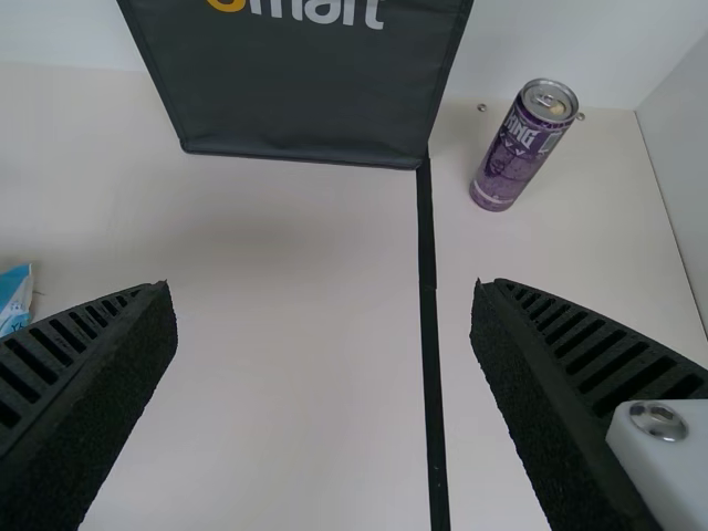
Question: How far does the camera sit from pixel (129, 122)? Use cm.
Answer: About 54.2 cm.

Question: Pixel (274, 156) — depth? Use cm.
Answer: Roughly 52.8 cm.

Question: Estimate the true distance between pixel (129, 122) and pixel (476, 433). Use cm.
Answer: 54.0 cm

